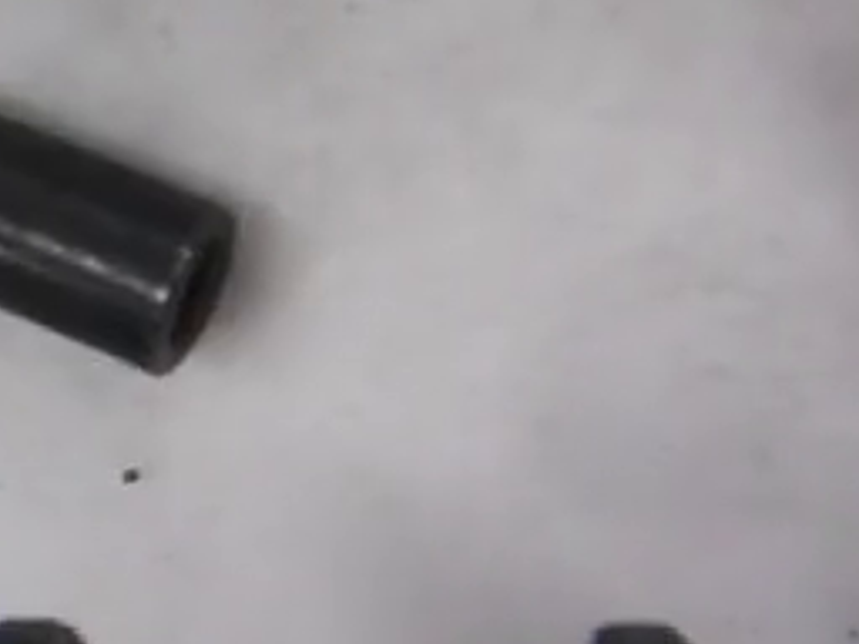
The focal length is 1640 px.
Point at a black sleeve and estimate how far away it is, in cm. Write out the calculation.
Location: (35, 226)
Edges: (0, 305), (73, 139)
Apparent size = sqrt((73 - 0)^2 + (305 - 139)^2) = 181 px
Real size ≈ 1.7 cm
Distance = focal length * real size / apparent size = 1640 * 1.7 / 181 = 15.4 cm
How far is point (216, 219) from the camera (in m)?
0.15
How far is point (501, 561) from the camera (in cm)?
16.3
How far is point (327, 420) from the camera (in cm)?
16.4
